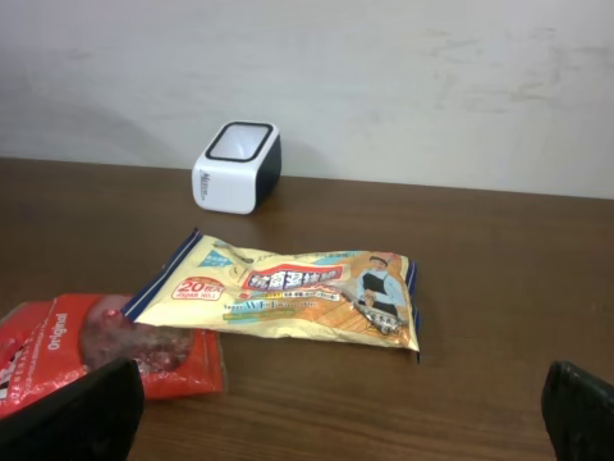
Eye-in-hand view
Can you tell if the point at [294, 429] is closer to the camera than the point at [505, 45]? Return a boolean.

True

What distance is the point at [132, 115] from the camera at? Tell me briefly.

I'd estimate 68.7 cm.

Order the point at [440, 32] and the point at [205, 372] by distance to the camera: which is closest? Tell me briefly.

The point at [205, 372] is closer to the camera.

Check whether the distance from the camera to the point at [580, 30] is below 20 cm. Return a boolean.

False

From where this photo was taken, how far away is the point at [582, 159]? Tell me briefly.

Depth: 53.3 cm.

